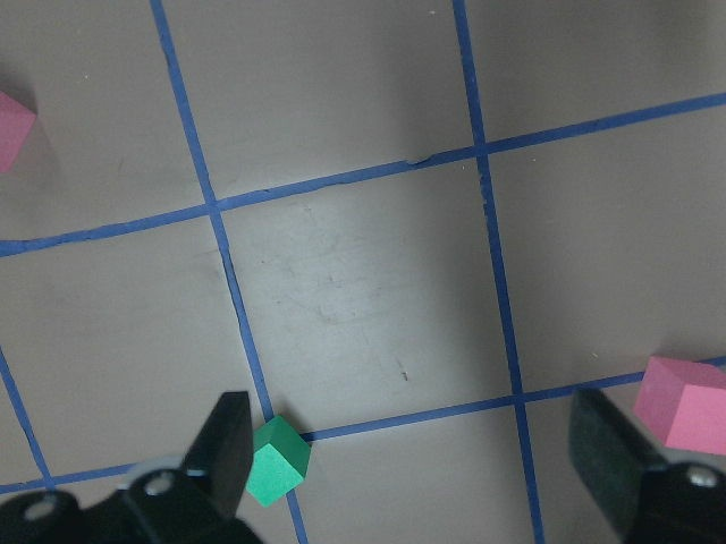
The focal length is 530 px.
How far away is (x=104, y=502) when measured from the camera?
0.340 feet

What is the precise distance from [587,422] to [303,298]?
376 mm

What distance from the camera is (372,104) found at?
44.8 centimetres

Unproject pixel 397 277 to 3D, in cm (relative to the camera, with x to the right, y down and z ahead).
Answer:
(2.3, 0.6, 48.3)

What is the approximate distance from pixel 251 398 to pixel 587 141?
15.19 inches

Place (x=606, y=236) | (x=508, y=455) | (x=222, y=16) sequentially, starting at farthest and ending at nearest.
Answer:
(x=508, y=455)
(x=606, y=236)
(x=222, y=16)

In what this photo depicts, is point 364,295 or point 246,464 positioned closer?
point 246,464

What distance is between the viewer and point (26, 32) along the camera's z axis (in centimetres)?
43.8

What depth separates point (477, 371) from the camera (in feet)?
1.652

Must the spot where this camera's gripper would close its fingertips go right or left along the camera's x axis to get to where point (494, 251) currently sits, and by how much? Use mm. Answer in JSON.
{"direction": "right", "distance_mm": 98}

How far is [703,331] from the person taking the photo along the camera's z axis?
0.489m

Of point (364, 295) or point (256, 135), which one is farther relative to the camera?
point (364, 295)

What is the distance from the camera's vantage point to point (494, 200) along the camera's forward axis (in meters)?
0.465

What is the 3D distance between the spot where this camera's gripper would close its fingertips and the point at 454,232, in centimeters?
32.7

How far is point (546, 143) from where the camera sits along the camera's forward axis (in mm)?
453

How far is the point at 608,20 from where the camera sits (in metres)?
0.429

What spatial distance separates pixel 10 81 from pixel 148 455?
1.199ft

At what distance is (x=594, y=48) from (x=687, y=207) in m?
0.161

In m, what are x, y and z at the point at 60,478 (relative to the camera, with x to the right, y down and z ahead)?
(-0.318, 0.213, 0.539)

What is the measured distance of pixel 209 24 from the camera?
1.428 ft

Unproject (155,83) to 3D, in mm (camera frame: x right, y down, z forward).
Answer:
(-182, -158, 447)

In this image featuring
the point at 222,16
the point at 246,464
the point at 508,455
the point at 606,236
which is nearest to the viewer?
the point at 246,464

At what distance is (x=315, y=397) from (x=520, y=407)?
197 millimetres

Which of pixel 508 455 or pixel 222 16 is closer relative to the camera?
pixel 222 16

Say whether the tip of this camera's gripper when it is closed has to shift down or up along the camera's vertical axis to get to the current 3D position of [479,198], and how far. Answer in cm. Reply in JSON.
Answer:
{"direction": "up", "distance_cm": 10.1}

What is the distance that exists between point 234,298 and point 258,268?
37mm

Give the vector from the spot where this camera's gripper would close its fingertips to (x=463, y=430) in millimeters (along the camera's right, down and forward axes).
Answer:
(77, 118, 360)
